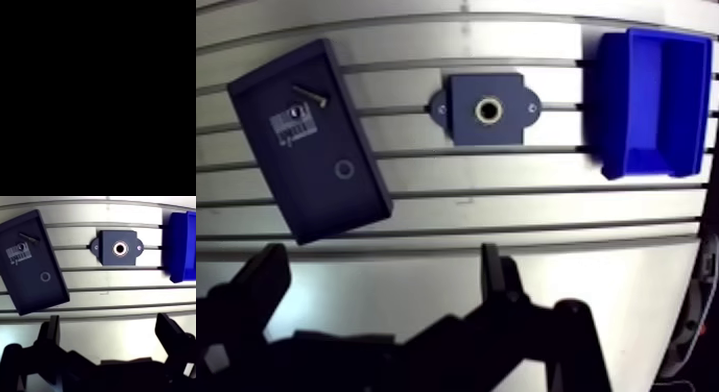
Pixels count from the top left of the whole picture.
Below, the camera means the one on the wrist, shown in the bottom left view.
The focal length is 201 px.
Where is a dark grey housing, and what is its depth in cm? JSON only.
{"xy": [108, 255], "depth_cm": 40.9}
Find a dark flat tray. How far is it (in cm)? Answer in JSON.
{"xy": [33, 297], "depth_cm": 46.6}
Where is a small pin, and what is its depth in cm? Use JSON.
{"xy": [29, 238], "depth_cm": 39.7}
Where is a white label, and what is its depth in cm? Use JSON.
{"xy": [18, 252], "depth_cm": 41.9}
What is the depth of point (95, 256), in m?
0.427
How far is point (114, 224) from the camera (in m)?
0.412
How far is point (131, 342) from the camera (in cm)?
52.4
